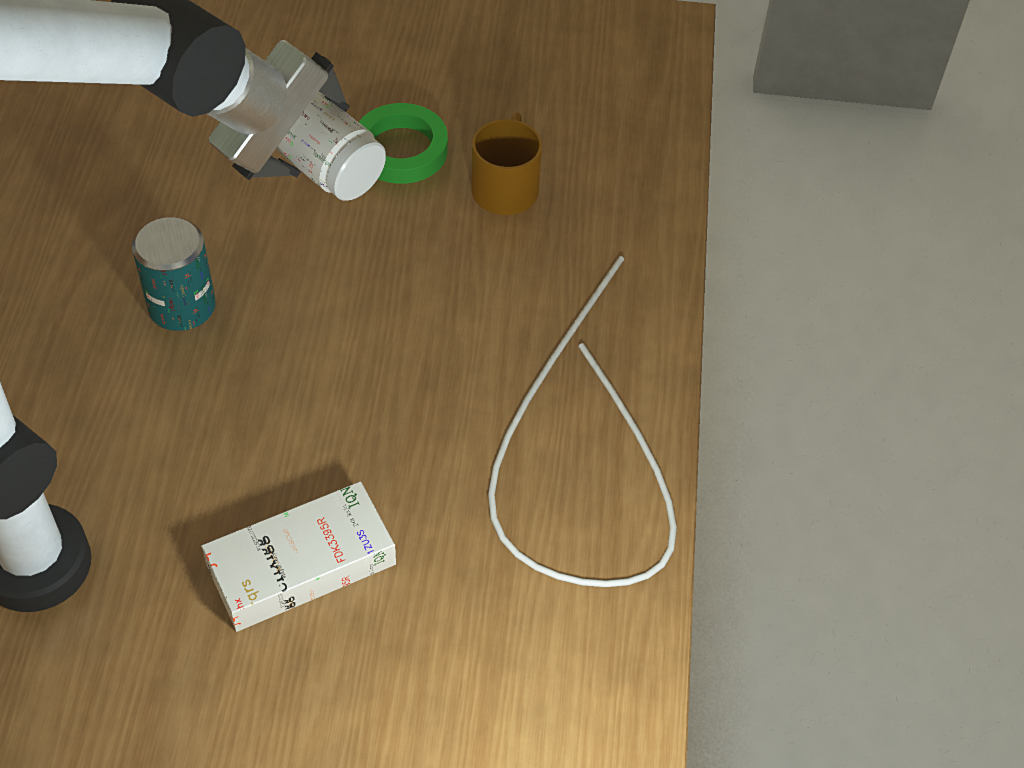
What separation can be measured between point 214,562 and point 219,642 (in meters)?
0.075

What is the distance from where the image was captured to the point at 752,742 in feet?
7.410

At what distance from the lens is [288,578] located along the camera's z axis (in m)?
1.423

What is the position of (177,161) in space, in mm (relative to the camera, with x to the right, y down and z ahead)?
(-398, -265, 1791)

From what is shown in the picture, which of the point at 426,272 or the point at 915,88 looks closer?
the point at 426,272

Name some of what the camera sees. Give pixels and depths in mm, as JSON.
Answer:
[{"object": "mug", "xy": [506, 151], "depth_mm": 1782}]

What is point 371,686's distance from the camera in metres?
1.403

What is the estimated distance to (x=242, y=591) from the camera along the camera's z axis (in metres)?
1.413

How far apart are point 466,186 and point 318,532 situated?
519 mm

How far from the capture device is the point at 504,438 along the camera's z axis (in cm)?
156.6

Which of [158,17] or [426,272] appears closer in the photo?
[158,17]

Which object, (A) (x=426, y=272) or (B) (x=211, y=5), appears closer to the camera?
(A) (x=426, y=272)

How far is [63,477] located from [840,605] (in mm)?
1338

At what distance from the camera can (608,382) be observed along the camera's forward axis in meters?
1.612

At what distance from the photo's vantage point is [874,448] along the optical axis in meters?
2.582

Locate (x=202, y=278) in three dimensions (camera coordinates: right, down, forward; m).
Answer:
(-0.329, -0.112, 1.596)

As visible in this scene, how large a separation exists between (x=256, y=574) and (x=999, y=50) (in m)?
2.362

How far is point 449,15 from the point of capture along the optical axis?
196.3cm
